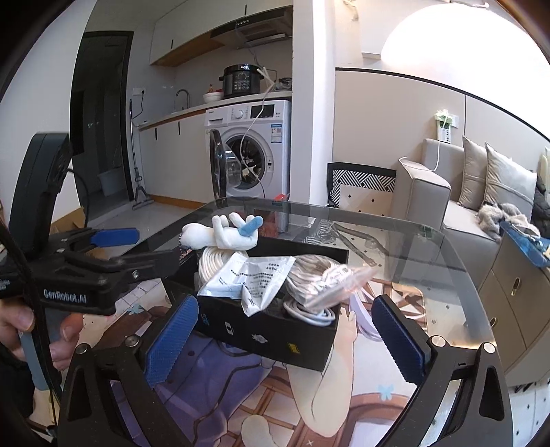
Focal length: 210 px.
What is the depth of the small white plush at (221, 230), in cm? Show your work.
True size ≈ 3.6 cm
Edge pixels: (221, 215), (221, 248)
Size in pixels = 248 − 215 = 33 px
Distance from the camera = focal length × true size ÷ size in pixels = 210 × 3.6 ÷ 33 = 22.9 cm
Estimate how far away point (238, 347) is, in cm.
19.9
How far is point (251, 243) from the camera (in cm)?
23.8
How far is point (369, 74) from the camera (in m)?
1.116
